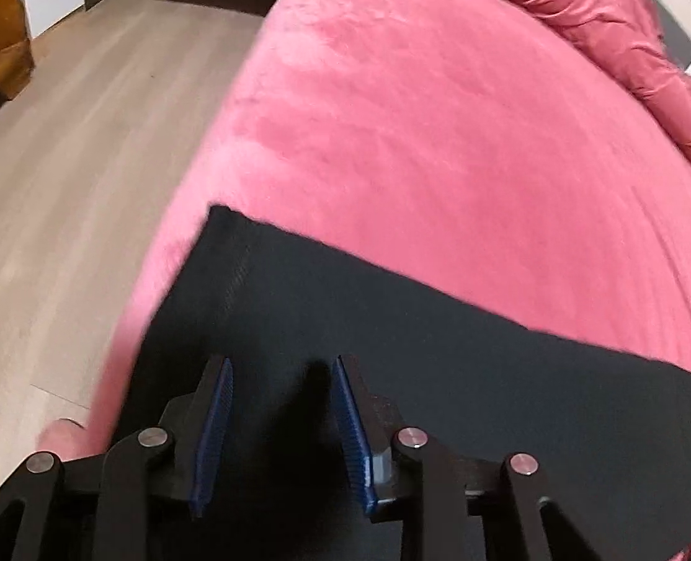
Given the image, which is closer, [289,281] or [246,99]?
[289,281]

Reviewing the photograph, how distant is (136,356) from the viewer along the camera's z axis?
125 mm

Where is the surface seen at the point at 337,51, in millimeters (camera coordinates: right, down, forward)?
(0, -188, 273)

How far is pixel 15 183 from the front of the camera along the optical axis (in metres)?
0.56

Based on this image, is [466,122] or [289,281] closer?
[289,281]

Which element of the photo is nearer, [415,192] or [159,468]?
[159,468]

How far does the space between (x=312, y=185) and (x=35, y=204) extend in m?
0.71

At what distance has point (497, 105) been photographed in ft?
1.01

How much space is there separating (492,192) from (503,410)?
14.4 cm

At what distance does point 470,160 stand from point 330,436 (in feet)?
0.68

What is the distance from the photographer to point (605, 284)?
24.6cm

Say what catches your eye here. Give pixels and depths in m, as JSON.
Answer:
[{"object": "pants", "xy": [352, 325], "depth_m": 0.160}]

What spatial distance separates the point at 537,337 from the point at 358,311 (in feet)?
0.36

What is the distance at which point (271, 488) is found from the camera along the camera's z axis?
12.0cm

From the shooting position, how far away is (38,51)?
2.319ft

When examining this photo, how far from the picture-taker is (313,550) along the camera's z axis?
113 mm

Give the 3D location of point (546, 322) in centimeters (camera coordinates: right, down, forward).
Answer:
(12.4, 2.6, 20.7)

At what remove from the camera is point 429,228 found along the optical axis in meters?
0.21
